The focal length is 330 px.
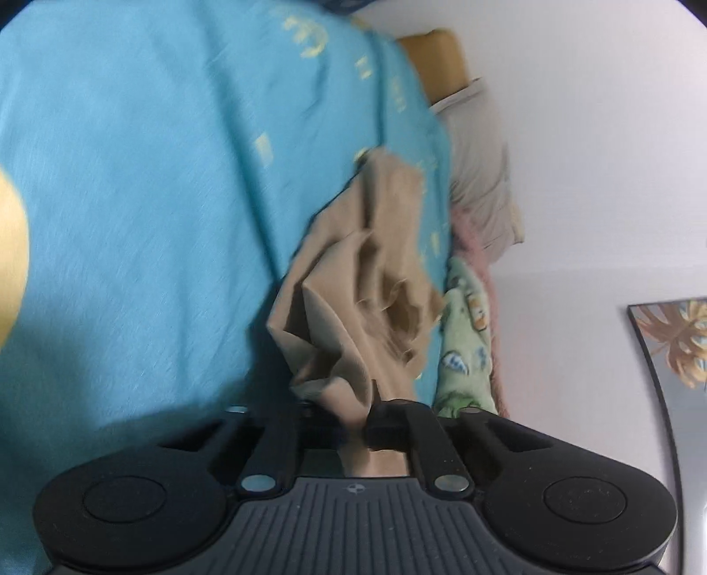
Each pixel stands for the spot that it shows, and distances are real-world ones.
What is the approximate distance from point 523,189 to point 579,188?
0.838 ft

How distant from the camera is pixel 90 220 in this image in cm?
8.5

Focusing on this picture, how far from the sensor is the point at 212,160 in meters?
0.140

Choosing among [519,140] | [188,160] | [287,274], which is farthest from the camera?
[519,140]

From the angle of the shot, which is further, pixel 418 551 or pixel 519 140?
pixel 519 140

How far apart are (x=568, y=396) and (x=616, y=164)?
94.3cm

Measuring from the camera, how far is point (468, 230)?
3.288ft

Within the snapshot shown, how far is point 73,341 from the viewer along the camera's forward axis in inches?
3.07

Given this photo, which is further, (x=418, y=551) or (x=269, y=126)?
(x=269, y=126)

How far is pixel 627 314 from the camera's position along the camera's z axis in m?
1.004

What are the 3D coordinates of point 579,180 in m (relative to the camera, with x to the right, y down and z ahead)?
(0.903, -0.517, 1.033)

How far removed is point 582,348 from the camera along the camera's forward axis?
100.1 centimetres

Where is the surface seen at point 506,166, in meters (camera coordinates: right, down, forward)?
(0.520, -0.492, 0.982)

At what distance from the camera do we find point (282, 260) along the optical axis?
183 mm

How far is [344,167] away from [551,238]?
1.298m

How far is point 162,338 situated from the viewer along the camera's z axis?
0.369 ft

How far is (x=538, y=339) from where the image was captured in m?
1.114

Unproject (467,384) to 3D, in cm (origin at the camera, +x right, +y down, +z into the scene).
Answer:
(24.7, 16.6, 68.8)

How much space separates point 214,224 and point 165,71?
86 mm

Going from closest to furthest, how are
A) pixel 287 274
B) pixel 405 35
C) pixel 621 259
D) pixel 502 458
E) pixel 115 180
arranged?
pixel 502 458, pixel 115 180, pixel 287 274, pixel 405 35, pixel 621 259

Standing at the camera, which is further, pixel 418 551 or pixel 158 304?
pixel 158 304

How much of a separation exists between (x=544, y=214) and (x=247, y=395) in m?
1.399

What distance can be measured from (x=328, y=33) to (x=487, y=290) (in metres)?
0.793
